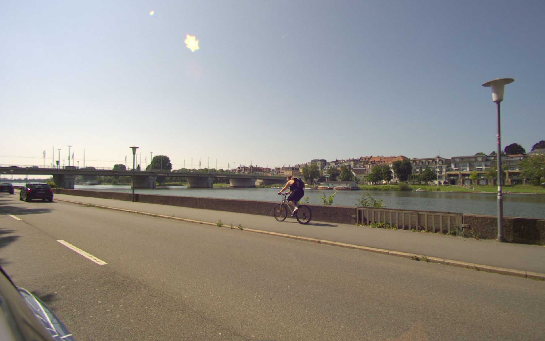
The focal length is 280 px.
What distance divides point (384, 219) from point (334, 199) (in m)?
2.45

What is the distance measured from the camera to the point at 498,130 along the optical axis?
22.9 ft

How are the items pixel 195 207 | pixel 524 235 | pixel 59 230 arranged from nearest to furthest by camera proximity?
pixel 524 235 < pixel 59 230 < pixel 195 207

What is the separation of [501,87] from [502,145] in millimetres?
1399

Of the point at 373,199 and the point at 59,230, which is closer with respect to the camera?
the point at 59,230

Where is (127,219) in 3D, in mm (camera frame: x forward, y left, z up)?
(12468, 6182, -2121)

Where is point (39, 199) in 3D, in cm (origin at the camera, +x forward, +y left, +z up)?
(2062, 1669, -216)

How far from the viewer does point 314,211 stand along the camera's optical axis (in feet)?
31.4

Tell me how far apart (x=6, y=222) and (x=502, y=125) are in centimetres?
1661

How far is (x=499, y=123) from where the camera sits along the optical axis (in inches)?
277

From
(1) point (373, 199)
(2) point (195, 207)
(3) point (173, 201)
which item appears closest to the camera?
(1) point (373, 199)

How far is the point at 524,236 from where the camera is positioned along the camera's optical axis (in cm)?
680

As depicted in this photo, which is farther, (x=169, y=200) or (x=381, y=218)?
(x=169, y=200)

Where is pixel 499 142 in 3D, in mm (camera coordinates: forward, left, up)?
(7034, -5741, 654)

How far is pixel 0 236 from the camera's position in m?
7.64

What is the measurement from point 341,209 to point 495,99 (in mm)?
5203

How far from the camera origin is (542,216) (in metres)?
6.69

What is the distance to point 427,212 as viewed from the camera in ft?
26.7

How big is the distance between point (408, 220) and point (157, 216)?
10.3 metres

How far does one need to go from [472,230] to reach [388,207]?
7.47 ft

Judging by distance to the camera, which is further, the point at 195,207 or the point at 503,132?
the point at 195,207

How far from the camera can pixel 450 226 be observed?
791 centimetres

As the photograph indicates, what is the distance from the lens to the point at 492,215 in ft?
23.6
